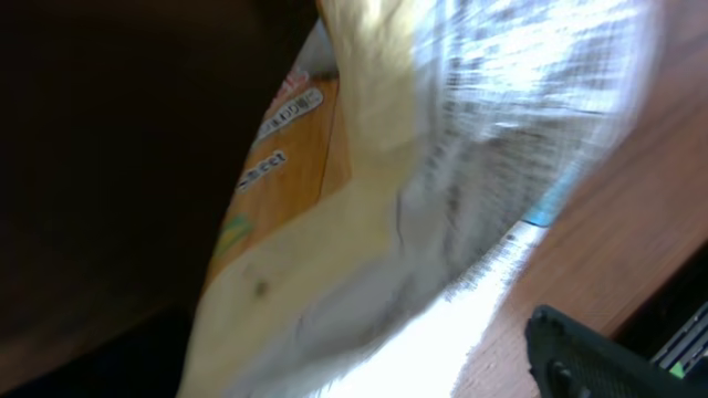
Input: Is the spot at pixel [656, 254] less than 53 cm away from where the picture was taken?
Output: yes
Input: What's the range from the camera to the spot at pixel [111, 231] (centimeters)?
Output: 9.8 cm
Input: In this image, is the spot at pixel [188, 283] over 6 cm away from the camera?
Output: yes
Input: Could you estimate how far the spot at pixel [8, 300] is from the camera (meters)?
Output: 0.093 m
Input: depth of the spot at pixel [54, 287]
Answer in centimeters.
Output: 9.7 cm
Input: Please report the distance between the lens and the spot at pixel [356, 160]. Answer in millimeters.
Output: 129 mm
